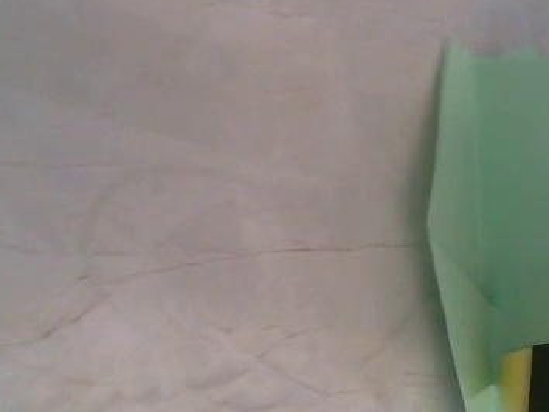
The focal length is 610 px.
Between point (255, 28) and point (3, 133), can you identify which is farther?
point (255, 28)

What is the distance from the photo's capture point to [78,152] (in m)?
0.17

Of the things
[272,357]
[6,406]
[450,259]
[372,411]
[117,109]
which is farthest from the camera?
[450,259]

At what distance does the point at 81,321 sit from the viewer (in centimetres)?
16.8

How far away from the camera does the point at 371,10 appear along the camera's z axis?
23.3 cm

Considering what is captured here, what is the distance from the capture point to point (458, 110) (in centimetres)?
25.3

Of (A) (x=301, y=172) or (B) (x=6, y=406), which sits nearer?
(B) (x=6, y=406)

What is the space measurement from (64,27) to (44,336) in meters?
0.09

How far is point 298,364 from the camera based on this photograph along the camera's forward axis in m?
0.20

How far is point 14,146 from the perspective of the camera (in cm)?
16.2

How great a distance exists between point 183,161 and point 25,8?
0.204 feet

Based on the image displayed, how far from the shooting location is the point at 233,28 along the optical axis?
20.1cm

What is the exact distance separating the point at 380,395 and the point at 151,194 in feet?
0.37

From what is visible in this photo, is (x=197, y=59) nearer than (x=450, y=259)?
Yes

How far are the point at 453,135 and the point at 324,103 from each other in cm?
6.3

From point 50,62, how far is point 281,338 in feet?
0.37

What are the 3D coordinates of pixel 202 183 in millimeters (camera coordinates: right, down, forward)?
(-23, -7, 191)

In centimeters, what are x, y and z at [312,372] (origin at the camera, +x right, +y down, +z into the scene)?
(1.3, 5.7, 20.7)

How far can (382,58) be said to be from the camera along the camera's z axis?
0.23 metres

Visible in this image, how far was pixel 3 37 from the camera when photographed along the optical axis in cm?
16.3

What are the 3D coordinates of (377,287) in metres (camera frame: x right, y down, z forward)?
(0.037, 0.030, 0.225)

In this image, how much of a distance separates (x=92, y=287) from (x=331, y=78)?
11.1cm

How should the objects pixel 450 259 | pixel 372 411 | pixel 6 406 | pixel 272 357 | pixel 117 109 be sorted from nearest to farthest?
pixel 6 406 → pixel 117 109 → pixel 272 357 → pixel 372 411 → pixel 450 259
